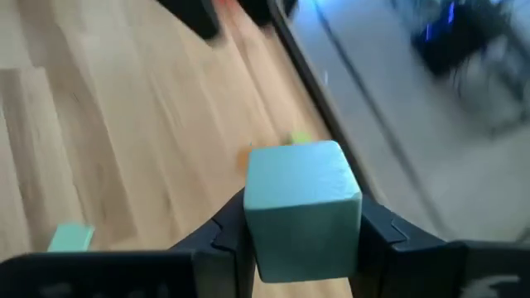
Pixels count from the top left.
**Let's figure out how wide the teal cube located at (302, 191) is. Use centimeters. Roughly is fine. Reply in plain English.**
The real width of the teal cube located at (302, 191) is roughly 3 cm.

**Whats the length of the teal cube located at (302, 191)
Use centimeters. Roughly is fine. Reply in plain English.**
The maximum extent of the teal cube located at (302, 191) is roughly 4 cm.

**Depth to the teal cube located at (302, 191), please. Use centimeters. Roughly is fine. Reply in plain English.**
Relative to the camera, the teal cube located at (302, 191) sits at a depth of 8 cm.

